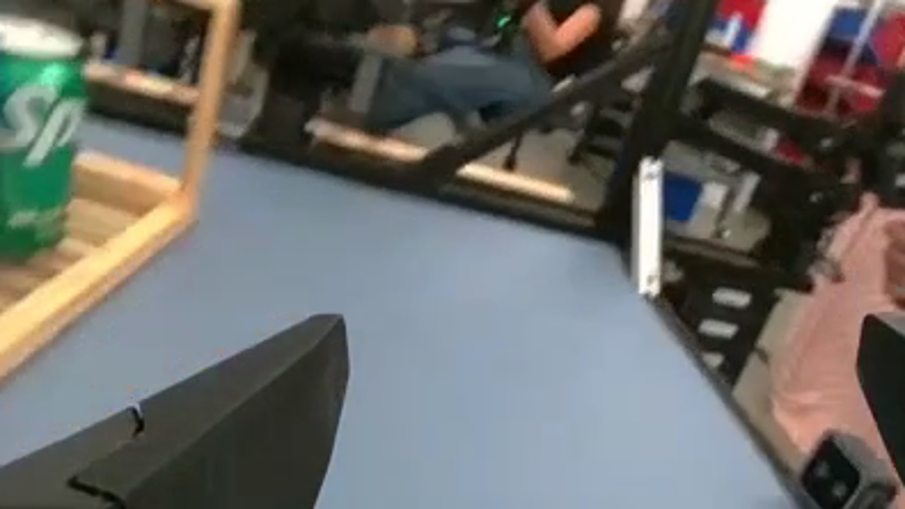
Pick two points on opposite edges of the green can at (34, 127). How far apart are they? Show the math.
Physical size ≈ 13.2 cm
Endpoints: (22, 259), (44, 24)
Size in the image = √((44 - 22)² + (259 - 24)²) = 236 px
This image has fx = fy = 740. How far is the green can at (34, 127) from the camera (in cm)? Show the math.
Distance = focal length × physical size / size in the image = 740 × 13.2 / 236 = 41.4 cm
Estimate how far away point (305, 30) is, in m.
0.588
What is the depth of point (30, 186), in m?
0.402
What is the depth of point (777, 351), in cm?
231.5
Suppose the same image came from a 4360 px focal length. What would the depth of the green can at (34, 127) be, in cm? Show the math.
Distance = focal length × physical size / size in the image = 4360 × 13.2 / 236 = 243.9 cm
